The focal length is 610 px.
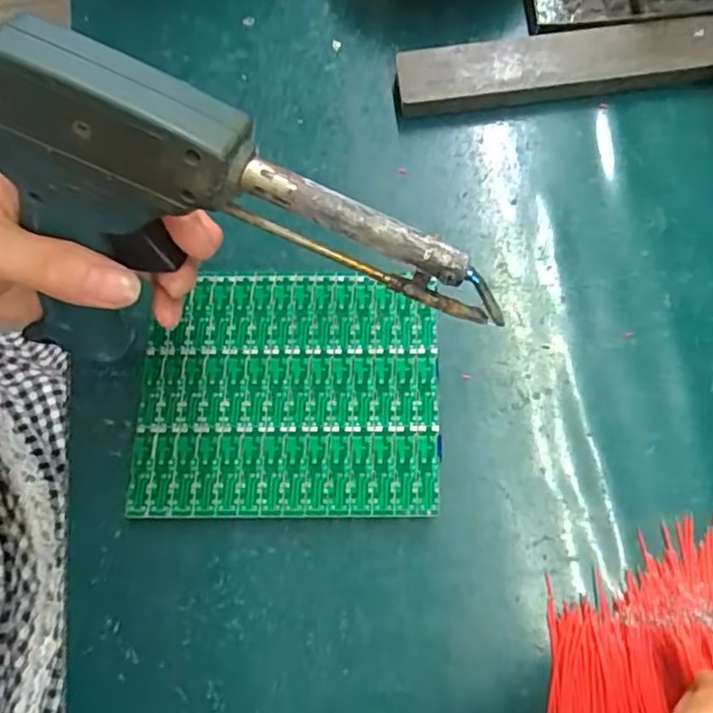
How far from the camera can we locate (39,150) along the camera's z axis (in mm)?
212

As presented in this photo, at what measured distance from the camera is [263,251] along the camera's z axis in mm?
350

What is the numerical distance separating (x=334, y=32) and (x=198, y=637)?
0.351 metres

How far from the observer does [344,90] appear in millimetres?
373

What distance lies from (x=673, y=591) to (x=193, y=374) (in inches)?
10.13

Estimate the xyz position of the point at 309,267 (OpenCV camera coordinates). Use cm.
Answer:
(-2.5, -5.0, 34.8)

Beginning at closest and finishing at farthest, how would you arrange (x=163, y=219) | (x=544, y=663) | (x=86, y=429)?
(x=163, y=219) < (x=544, y=663) < (x=86, y=429)

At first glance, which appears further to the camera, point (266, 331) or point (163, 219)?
point (266, 331)

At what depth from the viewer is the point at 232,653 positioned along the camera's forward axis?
302 mm

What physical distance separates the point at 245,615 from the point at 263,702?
0.129ft

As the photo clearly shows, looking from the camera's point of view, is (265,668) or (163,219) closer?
(163,219)

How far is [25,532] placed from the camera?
0.353 meters

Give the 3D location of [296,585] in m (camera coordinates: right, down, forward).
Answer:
(-0.027, 0.111, 0.307)

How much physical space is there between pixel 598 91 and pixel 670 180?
68mm

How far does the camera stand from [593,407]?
0.314 meters

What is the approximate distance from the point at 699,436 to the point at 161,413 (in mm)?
276

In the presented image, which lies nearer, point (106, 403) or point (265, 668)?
point (265, 668)

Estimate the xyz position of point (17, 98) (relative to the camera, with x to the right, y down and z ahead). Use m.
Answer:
(-0.102, -0.079, 0.198)

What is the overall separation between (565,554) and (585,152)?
0.226 meters

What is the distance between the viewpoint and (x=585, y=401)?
0.315m

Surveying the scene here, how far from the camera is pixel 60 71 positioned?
0.191m

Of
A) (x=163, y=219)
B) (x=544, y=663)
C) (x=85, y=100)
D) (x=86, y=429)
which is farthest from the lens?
(x=86, y=429)

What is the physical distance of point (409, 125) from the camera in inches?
14.37
